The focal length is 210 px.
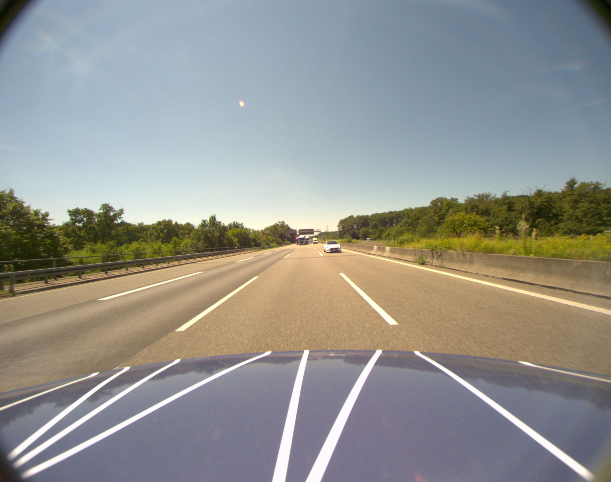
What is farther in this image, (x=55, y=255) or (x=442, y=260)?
(x=55, y=255)

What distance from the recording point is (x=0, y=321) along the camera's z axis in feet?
17.0

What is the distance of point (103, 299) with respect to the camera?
275 inches

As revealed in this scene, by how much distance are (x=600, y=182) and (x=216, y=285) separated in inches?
3475

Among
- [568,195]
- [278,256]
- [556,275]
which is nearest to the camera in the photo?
[556,275]

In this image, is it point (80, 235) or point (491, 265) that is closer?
point (491, 265)

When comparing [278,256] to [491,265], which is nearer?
[491,265]

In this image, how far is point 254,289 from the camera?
7555 millimetres

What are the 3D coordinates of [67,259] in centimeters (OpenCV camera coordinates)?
(-1466, 101, 1313)

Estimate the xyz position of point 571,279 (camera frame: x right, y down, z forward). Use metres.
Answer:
(6.64, 0.90, 5.37)

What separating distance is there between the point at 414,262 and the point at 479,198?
246 feet

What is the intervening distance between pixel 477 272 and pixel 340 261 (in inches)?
343

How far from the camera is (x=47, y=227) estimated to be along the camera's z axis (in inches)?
503

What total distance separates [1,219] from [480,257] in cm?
2215

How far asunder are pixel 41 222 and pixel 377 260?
68.6 feet

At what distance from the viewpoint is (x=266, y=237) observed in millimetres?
74748

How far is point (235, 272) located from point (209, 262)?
889 cm

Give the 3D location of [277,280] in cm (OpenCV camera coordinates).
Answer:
(-128, 160, 934)

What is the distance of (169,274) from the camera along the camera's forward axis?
499 inches

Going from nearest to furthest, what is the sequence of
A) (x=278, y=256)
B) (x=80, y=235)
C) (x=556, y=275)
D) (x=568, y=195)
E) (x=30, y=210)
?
1. (x=556, y=275)
2. (x=30, y=210)
3. (x=278, y=256)
4. (x=568, y=195)
5. (x=80, y=235)

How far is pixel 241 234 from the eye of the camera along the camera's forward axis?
50206mm

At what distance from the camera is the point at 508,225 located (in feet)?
155

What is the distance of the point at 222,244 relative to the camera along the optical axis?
130 feet
